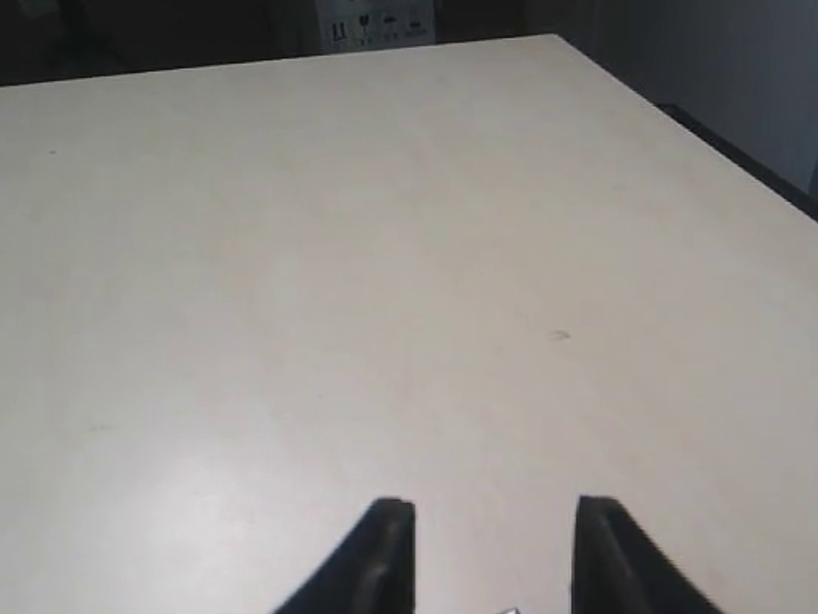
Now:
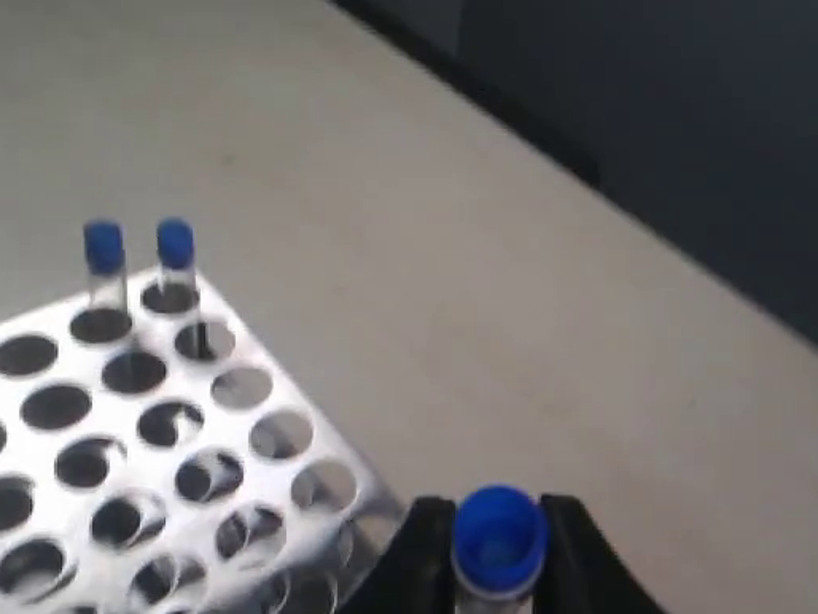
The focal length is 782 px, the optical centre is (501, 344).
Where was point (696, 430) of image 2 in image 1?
out of view
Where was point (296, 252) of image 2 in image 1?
[646, 486]
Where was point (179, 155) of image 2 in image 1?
[500, 311]
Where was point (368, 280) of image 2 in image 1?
[758, 559]
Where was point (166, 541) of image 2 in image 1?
out of view
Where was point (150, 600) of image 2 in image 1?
out of view
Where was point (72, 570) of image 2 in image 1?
out of view
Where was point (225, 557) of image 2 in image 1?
out of view
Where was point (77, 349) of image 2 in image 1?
out of view
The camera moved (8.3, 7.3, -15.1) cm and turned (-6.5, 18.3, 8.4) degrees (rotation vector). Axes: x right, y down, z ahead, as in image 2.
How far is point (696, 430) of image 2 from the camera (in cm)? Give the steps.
Match in image 1: out of view, so can't triangulate
Depth: about 41.7 cm
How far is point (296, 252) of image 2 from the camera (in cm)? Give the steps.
Match in image 1: (646, 486)
Lens distortion: small
With the camera's turn undone = (646, 486) rotated by (6.5, -18.3, -8.4) degrees = (407, 390)
Shift in y = 390 - 252 = 138 px
Pixels from centre = 390 - 344 = 46 px
Depth = (focal length * move down - pixels from centre * move ahead) / shift = (782 * 7.3 - 46 * (-15.1)) / 138 = (5708.6 - (-694.6)) / 138 = 6403.2 / 138 = 46.4 cm
